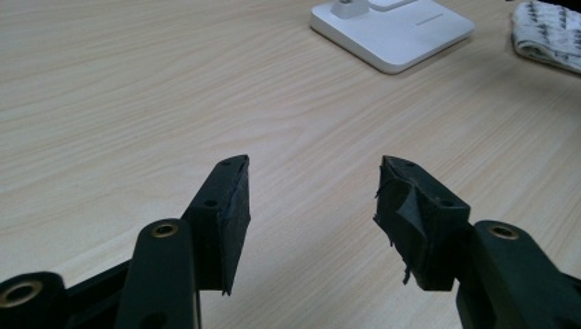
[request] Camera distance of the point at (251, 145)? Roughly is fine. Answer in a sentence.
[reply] The point at (251, 145) appears at a camera distance of 21cm.
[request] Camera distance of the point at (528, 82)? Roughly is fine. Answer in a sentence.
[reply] The point at (528, 82) appears at a camera distance of 29cm.
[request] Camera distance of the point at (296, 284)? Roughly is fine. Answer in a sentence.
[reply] The point at (296, 284) appears at a camera distance of 15cm.
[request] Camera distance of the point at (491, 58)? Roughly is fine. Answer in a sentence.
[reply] The point at (491, 58) appears at a camera distance of 32cm.
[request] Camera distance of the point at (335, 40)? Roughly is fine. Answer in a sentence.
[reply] The point at (335, 40) appears at a camera distance of 31cm.
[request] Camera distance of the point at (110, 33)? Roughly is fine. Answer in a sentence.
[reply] The point at (110, 33) appears at a camera distance of 28cm.
